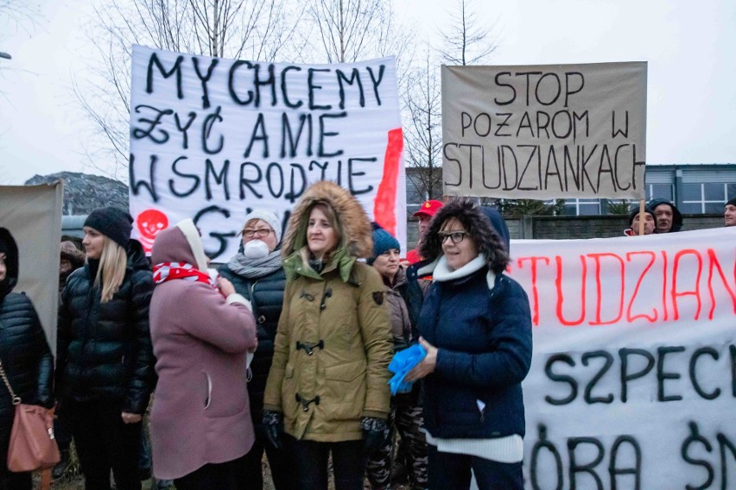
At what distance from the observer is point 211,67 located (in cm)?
428

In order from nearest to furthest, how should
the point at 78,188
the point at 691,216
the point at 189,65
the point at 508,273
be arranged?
the point at 508,273 < the point at 189,65 < the point at 691,216 < the point at 78,188

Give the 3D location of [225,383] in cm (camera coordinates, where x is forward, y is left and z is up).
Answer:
(254, 59, -57)

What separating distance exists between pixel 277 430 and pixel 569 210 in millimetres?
20088

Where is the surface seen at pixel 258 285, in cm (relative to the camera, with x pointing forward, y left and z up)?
(306, 55, -20)

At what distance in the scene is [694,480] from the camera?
342cm

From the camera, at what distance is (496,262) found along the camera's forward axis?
7.86 ft

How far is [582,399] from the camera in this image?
11.3ft

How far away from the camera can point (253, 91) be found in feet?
14.2

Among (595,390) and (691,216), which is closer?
(595,390)

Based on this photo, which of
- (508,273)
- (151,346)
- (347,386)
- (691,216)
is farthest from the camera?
(691,216)

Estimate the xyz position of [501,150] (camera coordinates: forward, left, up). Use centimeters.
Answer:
(444, -97, 69)

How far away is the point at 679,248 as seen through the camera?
3588mm

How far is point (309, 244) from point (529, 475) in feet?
6.17

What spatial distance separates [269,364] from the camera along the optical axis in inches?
120

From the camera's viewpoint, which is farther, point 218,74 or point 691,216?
point 691,216

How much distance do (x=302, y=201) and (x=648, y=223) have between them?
3.36 metres

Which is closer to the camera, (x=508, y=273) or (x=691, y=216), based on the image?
(x=508, y=273)

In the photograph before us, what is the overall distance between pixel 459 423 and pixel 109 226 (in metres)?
1.95

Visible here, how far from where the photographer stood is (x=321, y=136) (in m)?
4.32

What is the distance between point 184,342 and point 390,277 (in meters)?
1.42

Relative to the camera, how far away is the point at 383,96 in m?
4.36

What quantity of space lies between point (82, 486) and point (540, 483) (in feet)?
10.2
